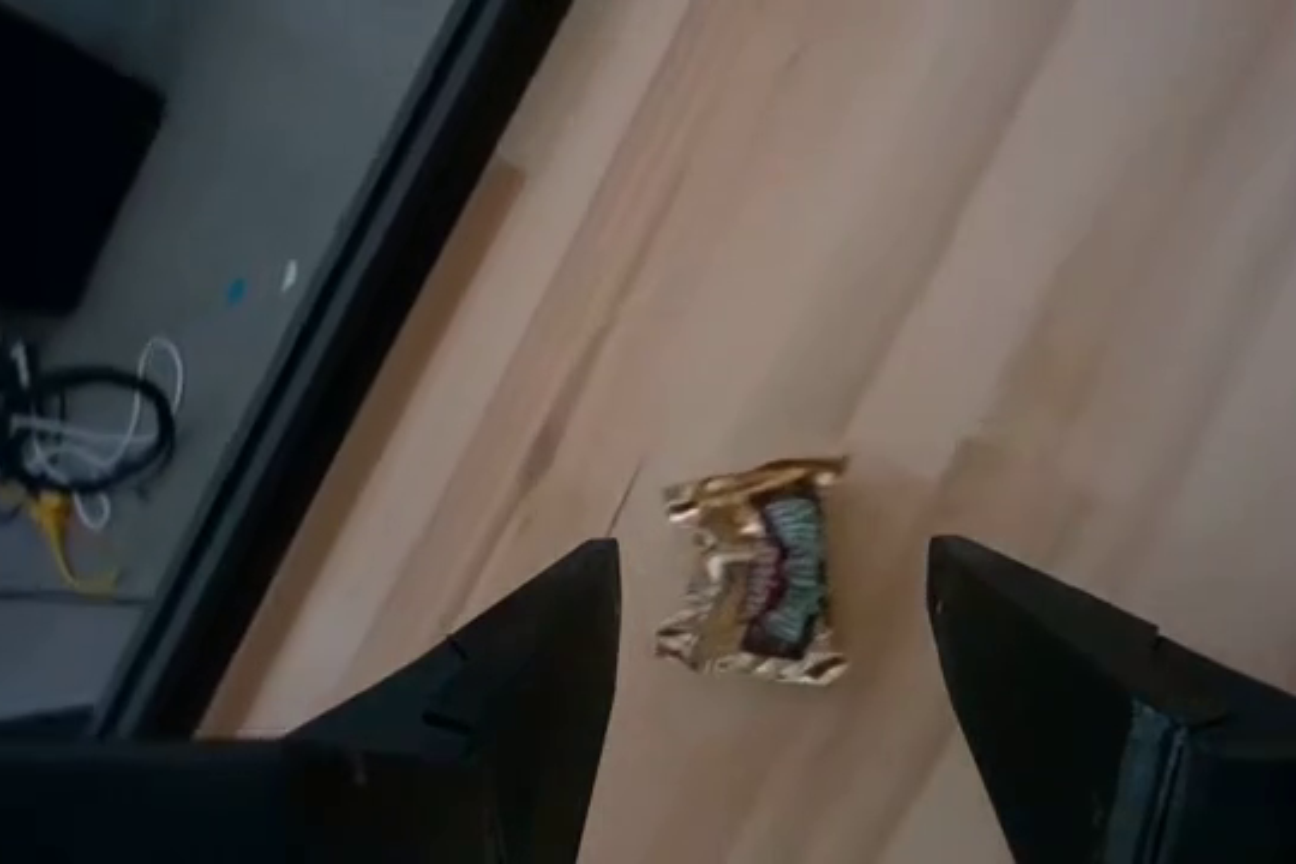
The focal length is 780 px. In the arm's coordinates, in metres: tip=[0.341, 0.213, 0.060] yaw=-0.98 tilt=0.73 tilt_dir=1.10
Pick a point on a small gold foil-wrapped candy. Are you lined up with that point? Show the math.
Small gold foil-wrapped candy: at (750, 627)
Going straight down, the gripper lands at: (851, 599)
Gap right in the picture ≈ -0.017 m
Gap up in the picture ≈ -0.005 m
Picture right, in the arm's axes = (cos(yaw), sin(yaw)) = (cos(-0.98), sin(-0.98)) = (0.557, -0.830)
Picture up, in the arm's axes = (-sin(yaw), cos(yaw)) = (0.830, 0.557)
Move = gap right × picture right + gap up × picture up = -0.017 × (0.557, -0.830) + (-0.005) × (0.830, 0.557) = (-0.014, 0.011) m
New position = tip + move = (0.341, 0.213) + (-0.014, 0.011) = (0.327, 0.224) m
Length of the move = √((-0.014)² + 0.011²) = 0.018 m
Lined up (within 0.02 m)? 0.018 < 0.02, so yes
